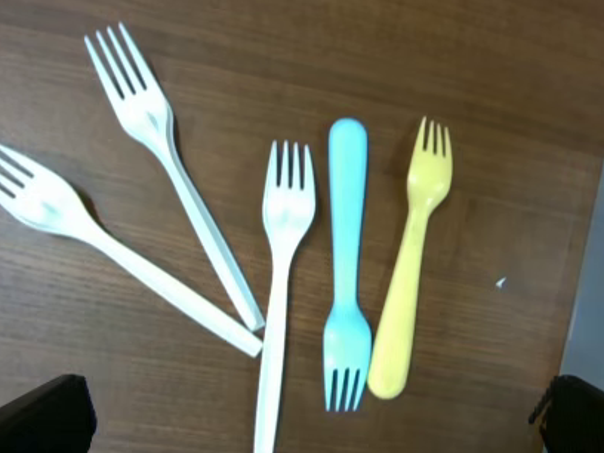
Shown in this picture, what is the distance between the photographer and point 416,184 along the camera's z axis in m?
0.27

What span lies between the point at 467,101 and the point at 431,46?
41 millimetres

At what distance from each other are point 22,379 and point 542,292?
0.28 meters

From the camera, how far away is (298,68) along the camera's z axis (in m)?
0.28

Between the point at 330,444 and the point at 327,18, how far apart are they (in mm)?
241

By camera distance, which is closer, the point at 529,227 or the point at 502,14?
the point at 529,227

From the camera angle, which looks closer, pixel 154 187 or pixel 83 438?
pixel 83 438

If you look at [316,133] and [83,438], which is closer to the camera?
[83,438]

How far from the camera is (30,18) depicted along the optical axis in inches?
10.33

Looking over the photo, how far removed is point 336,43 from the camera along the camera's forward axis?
0.937ft

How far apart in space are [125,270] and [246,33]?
0.489 ft

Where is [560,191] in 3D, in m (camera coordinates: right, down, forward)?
(0.160, -0.022, 0.290)

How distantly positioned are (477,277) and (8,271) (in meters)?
0.25

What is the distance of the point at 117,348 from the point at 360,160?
0.523 feet

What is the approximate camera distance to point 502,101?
0.29 metres

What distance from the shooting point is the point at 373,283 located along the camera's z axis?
26.4 cm

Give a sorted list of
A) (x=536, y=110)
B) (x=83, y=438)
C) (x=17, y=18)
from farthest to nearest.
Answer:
(x=536, y=110), (x=17, y=18), (x=83, y=438)

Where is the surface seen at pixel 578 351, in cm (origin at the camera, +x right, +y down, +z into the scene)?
(16.2, 7.4, 27.4)

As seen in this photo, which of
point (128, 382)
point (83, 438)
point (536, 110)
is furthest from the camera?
point (536, 110)

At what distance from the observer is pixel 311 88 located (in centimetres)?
27.9

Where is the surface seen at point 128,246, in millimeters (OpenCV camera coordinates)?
(-89, 10, 250)

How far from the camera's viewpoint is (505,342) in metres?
0.27

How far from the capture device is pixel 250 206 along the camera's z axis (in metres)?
0.26
